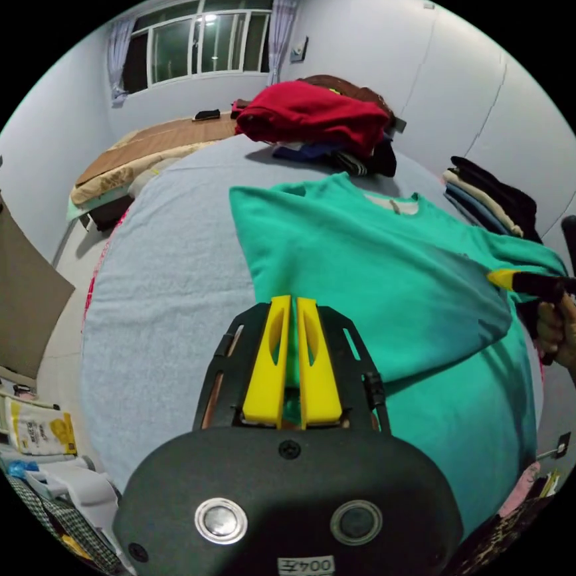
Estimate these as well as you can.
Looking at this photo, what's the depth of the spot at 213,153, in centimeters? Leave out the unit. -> 40.3
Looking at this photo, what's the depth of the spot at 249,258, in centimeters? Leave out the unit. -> 21.8
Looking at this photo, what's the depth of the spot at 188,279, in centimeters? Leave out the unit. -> 20.8
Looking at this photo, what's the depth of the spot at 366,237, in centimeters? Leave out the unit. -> 25.6
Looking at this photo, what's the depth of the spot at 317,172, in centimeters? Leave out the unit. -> 39.8
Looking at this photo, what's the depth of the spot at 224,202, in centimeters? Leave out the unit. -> 29.2
